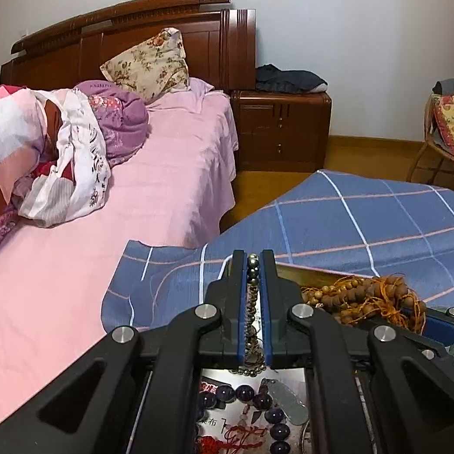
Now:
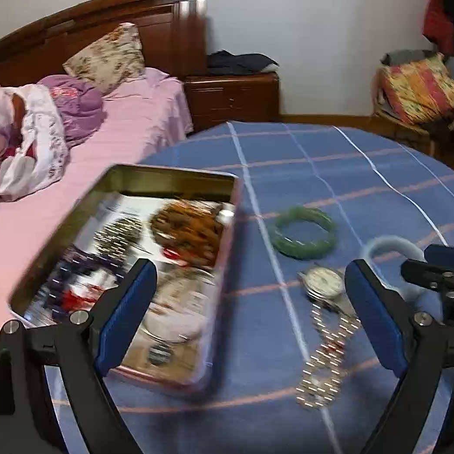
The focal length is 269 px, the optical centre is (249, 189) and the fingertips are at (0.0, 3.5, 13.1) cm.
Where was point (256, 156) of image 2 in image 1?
[371, 229]
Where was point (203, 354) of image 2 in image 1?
out of view
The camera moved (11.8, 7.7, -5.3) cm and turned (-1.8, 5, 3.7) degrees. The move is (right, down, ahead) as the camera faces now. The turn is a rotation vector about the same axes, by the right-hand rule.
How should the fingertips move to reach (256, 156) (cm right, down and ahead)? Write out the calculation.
Same point in image 1: (371, 229)
Lens distortion: too large to triangulate
Depth by eye ≈ 37.1 cm
Right of the camera = (x - centre x) · depth / focal length = (256 - 249) · 37.1 / 269 = 1.0 cm
Down from the camera = (y - centre y) · depth / focal length = (156 - 189) · 37.1 / 269 = -4.6 cm
Offset = (right, down, depth) - fingertips = (1.0, -4.6, 37.1) - (0.0, 3.5, 13.1) = (1.0, -8.1, 24.0) cm
If I closed now, would that point be between the fingertips? no
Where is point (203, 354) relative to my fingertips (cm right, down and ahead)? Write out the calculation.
Same point in image 1: out of view, so can't triangulate
Depth by eye ≈ 12.4 cm
Right of the camera ≈ -2.5 cm
Down from the camera ≈ 8.9 cm
Offset = (right, down, depth) - fingertips = (-2.5, 8.9, 12.4) - (0.0, 3.5, 13.1) = (-2.5, 5.4, -0.7) cm
If I closed now, would that point be between the fingertips? no
